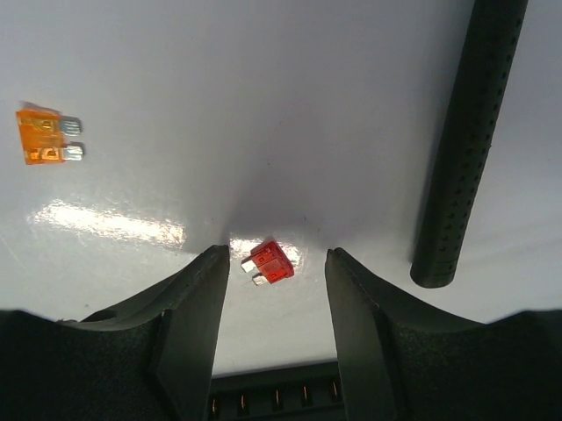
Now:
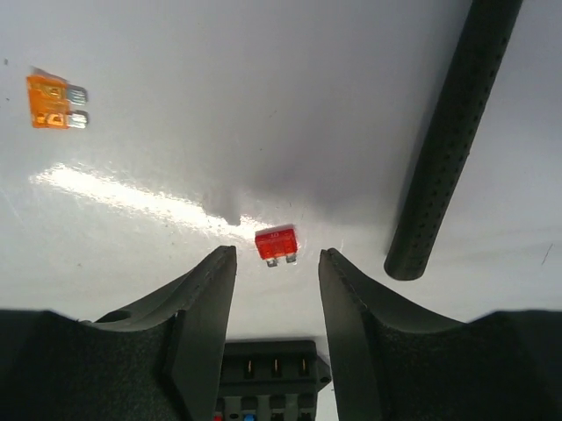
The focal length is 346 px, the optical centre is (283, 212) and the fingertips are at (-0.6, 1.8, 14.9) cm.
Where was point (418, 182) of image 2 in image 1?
[439, 182]
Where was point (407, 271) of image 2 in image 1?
[437, 277]
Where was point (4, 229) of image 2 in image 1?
[4, 275]
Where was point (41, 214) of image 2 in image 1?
[42, 255]
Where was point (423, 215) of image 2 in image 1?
[448, 215]
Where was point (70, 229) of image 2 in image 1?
[74, 268]
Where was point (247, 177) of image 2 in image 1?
[255, 194]
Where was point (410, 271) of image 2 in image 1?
[440, 277]
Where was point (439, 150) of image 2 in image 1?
[458, 146]
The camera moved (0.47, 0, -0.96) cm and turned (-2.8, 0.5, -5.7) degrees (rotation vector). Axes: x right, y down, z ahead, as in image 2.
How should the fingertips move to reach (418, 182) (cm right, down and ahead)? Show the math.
Same point in image 1: (439, 182)
Lens distortion: small
Corrected for the turn = (439, 182) rotated by (2.8, -0.5, 5.7) degrees = (439, 181)
Disparity in x = 439 - 418 = 21 px
Pixels from centre = 439 - 283 = 156 px
Depth = (focal length * move right - pixels from centre * move ahead) / disparity = (346 * 0.47 - 156 * (-0.96)) / 21 = (162.62 - (-149.76)) / 21 = 312.38 / 21 = 14.9 cm
Right of the camera = (x - centre x) * depth / focal length = (418 - 283) * 14.9 / 346 = 5.8 cm
Down from the camera = (y - centre y) * depth / focal length = (182 - 212) * 14.9 / 346 = -1.3 cm
Offset = (right, down, depth) - fingertips = (5.8, -1.3, 14.9) - (-0.6, 1.8, 14.9) = (6.4, -3.1, 0.0) cm
Between the fingers? no
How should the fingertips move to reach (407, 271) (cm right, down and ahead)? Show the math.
Same point in image 1: (437, 277)
Lens distortion: small
Corrected for the turn = (437, 277) rotated by (2.8, -0.5, 5.7) degrees = (426, 274)
Disparity in x = 426 - 407 = 19 px
Pixels from centre = 426 - 283 = 143 px
Depth = (focal length * move right - pixels from centre * move ahead) / disparity = (346 * 0.47 - 143 * (-0.96)) / 19 = (162.62 - (-137.28)) / 19 = 299.9 / 19 = 15.8 cm
Right of the camera = (x - centre x) * depth / focal length = (407 - 283) * 15.8 / 346 = 5.7 cm
Down from the camera = (y - centre y) * depth / focal length = (271 - 212) * 15.8 / 346 = 2.7 cm
Offset = (right, down, depth) - fingertips = (5.7, 2.7, 15.8) - (-0.6, 1.8, 14.9) = (6.3, 0.9, 0.9) cm
Between the fingers? no
